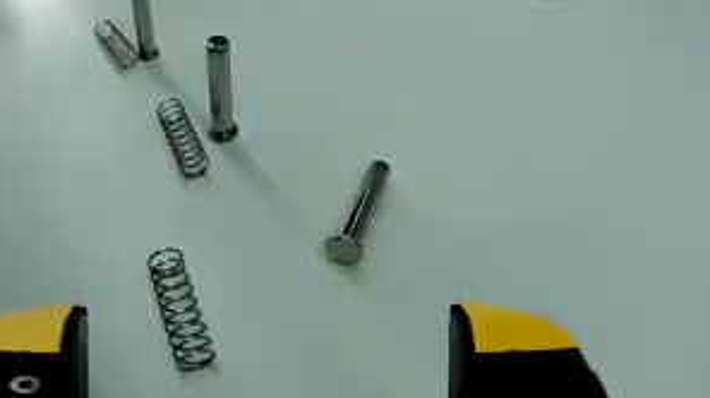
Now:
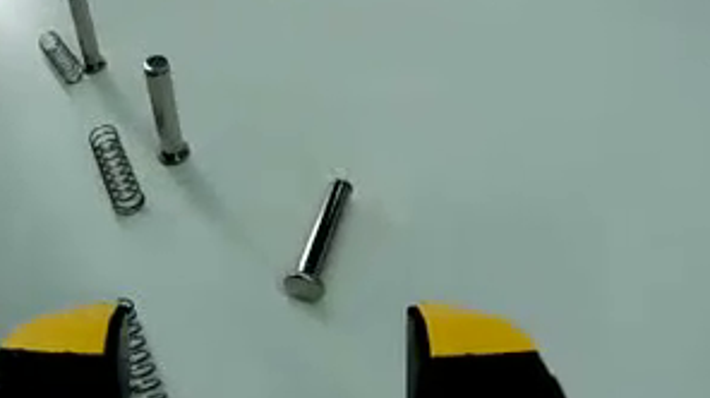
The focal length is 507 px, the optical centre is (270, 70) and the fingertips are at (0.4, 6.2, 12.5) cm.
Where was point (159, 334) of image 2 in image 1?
[205, 284]
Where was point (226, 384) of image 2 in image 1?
[266, 334]
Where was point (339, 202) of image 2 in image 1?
[378, 180]
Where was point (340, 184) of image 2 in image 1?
[379, 164]
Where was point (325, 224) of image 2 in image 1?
[364, 197]
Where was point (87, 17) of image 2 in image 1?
[146, 7]
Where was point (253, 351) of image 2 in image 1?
[293, 306]
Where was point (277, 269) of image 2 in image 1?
[317, 234]
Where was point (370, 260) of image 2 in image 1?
[401, 237]
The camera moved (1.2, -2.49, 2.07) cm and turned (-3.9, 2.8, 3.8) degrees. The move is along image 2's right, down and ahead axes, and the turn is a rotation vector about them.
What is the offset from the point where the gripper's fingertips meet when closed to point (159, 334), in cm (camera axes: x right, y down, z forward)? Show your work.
Match in image 1: (205, 284)
Lens distortion: too large to triangulate
Depth by eye: about 17.5 cm
Right of the camera: about -4.3 cm
Down from the camera: about 10.3 cm
From the fingertips = (right, down, depth) - fingertips = (-4.3, 10.3, 17.5) - (0.4, 6.2, 12.5) = (-4.7, 4.1, 5.0) cm
Is that point where the fingertips would close? no
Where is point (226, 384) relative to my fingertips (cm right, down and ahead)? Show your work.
Match in image 1: (266, 334)
Lens distortion: too large to triangulate
Depth by eye: about 15.9 cm
Right of the camera: about -1.6 cm
Down from the camera: about 11.5 cm
From the fingertips = (right, down, depth) - fingertips = (-1.6, 11.5, 15.9) - (0.4, 6.2, 12.5) = (-2.0, 5.3, 3.4) cm
Is that point where the fingertips would close? no
